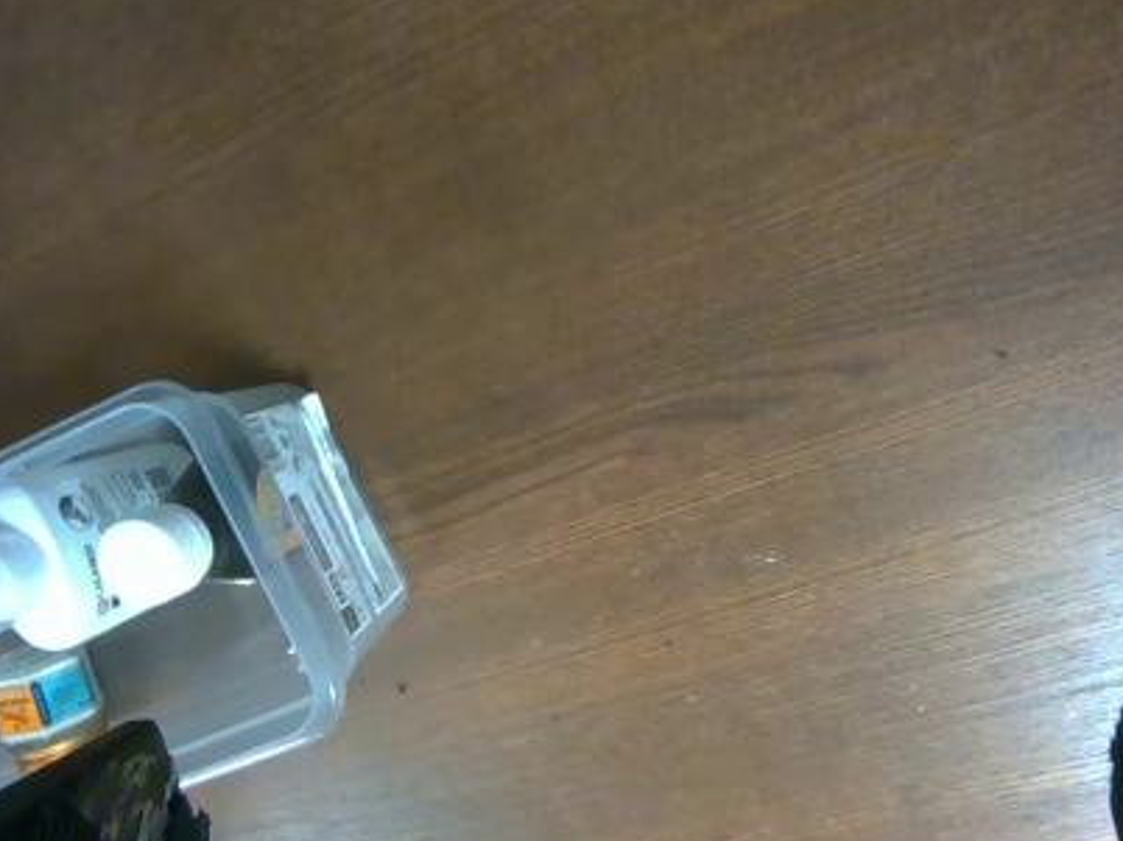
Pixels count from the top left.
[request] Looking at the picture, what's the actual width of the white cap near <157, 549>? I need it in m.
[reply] 0.036 m
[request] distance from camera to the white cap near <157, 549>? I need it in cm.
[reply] 28.5 cm
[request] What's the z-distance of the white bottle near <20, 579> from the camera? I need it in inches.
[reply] 11.8 in
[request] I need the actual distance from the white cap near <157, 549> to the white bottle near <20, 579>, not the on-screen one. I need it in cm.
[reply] 5.7 cm
